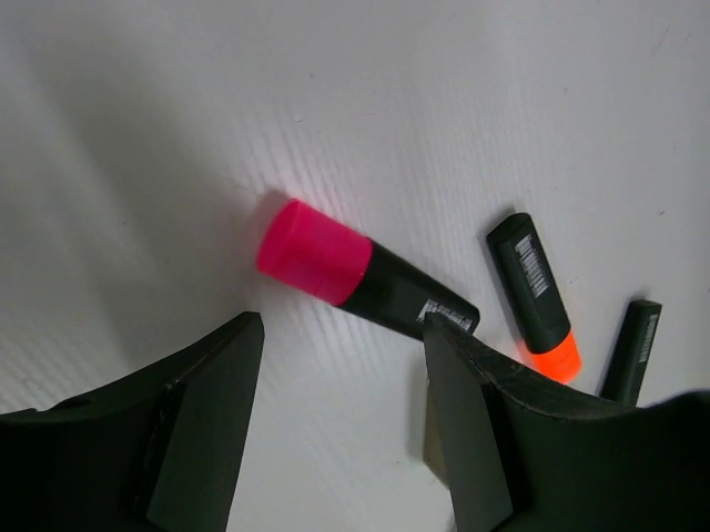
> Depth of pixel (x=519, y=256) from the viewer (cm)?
Approximately 19.0 centimetres
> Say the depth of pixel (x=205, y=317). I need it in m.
Approximately 0.143 metres
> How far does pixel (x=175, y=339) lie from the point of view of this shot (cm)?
Approximately 14.0 centimetres
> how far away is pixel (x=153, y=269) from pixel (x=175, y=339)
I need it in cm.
Approximately 2.5 centimetres
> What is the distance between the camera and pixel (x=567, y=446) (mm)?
Approximately 48 millimetres
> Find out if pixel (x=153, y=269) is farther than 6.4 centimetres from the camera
Yes
